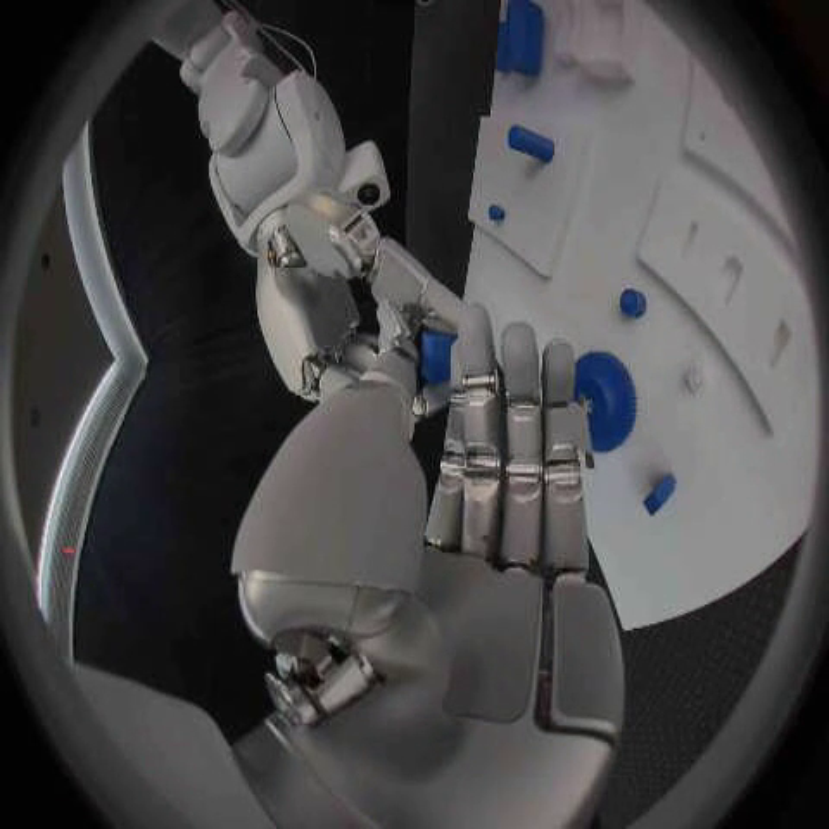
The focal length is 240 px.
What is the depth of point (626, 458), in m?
0.13
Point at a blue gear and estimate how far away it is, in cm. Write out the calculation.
Position in the image: (603, 403)
Endpoints: (594, 351), (621, 442)
Size in the image = √((621 − 594)² + (442 − 351)²) = 95 px
Real size ≈ 5.5 cm
Distance from the camera = focal length × real size ÷ size in the image = 240 × 5.5 ÷ 95 = 13.9 cm
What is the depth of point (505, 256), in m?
0.23
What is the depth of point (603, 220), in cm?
11.2
